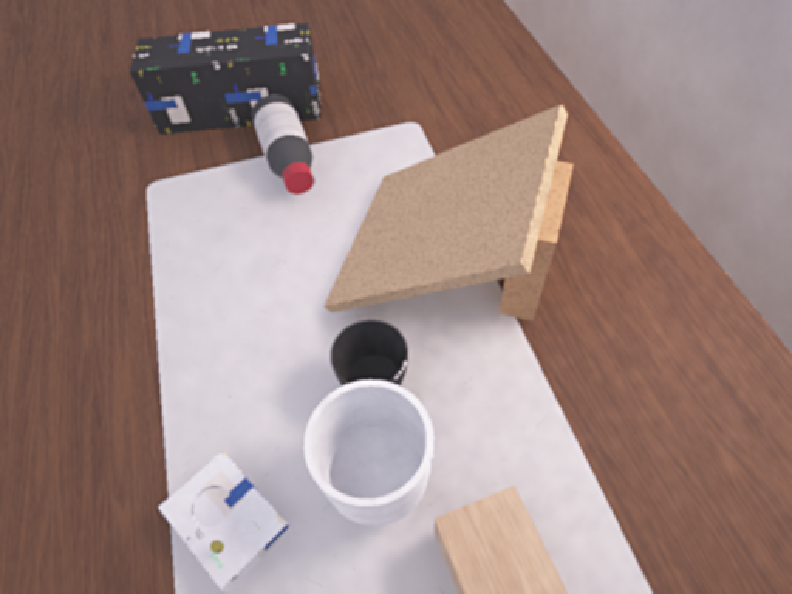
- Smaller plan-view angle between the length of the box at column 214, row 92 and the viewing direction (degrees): 88°
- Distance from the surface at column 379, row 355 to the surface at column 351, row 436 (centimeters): 7 centimeters
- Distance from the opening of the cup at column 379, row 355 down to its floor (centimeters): 4 centimeters
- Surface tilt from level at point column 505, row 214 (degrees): 37°
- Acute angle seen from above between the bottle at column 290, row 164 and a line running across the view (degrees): 70°
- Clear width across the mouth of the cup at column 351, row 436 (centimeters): 8 centimeters
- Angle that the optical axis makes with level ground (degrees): 56°
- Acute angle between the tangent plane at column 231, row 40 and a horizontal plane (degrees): 0°
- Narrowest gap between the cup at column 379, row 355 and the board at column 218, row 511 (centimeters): 9 centimeters
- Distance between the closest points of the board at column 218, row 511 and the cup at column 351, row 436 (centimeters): 3 centimeters
